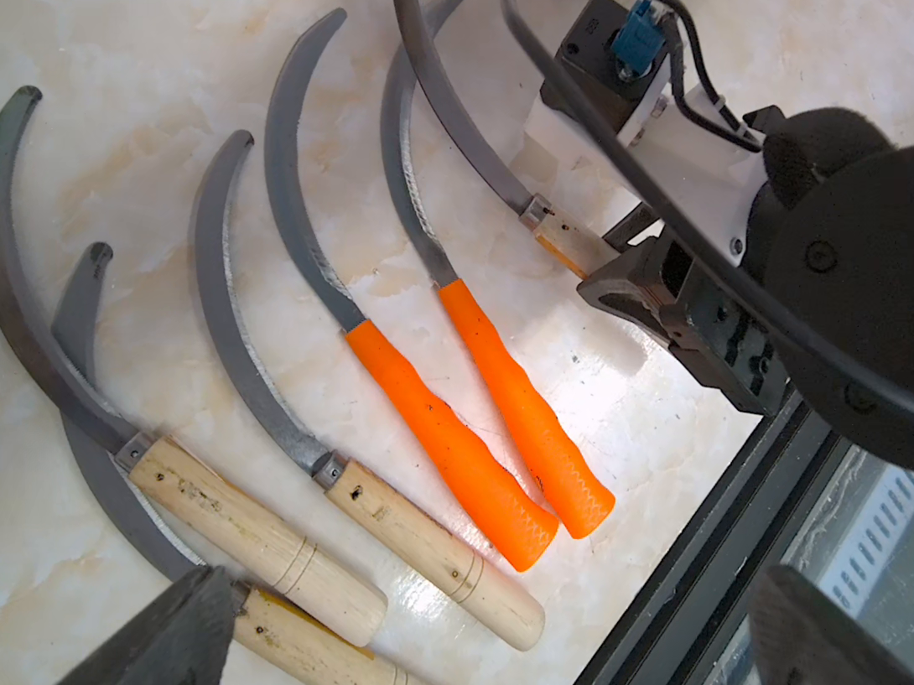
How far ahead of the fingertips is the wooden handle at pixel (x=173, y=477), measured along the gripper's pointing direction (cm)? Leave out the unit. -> 11.6
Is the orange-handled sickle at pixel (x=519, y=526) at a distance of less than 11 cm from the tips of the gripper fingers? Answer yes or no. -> no
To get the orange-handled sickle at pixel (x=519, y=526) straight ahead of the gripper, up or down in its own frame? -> down
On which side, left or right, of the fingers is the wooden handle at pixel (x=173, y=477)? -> left
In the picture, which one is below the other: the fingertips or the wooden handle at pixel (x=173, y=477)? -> the fingertips
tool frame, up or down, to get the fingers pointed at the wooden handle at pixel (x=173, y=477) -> down
